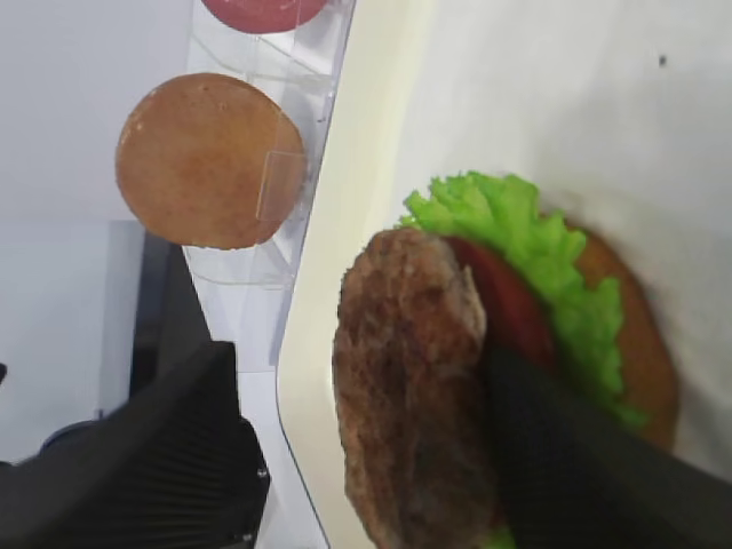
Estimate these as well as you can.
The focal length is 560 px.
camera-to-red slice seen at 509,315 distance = 12.5 cm
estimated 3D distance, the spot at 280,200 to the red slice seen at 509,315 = 20.3 cm
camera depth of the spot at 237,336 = 45.5 cm
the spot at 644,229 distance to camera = 13.4 cm
